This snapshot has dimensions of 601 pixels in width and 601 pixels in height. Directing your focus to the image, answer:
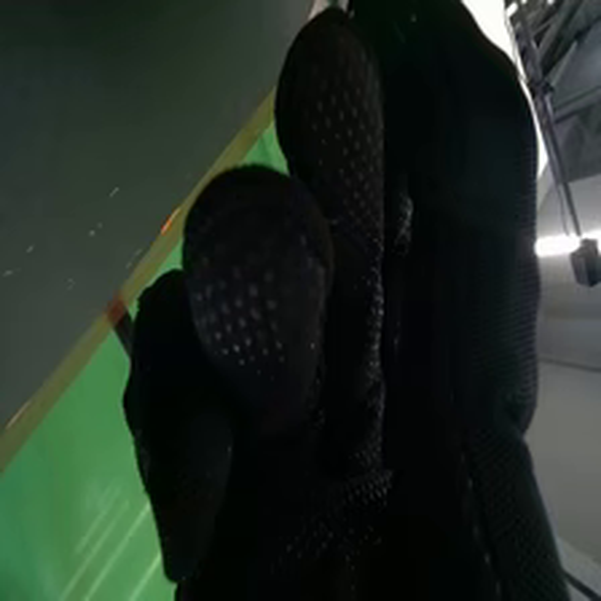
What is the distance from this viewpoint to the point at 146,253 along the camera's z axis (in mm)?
299

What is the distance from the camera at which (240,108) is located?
279mm

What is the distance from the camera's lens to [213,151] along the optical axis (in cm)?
28.8
